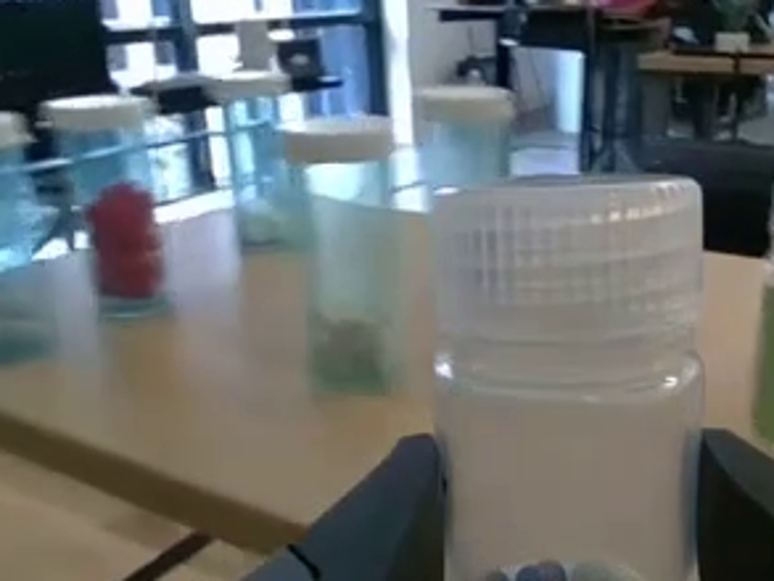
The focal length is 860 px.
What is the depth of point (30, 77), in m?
2.14
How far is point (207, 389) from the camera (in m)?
0.21
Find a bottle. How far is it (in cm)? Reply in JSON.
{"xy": [566, 254], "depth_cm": 9.1}
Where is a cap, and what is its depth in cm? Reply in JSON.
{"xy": [326, 138], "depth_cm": 18.2}
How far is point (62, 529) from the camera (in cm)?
40.4
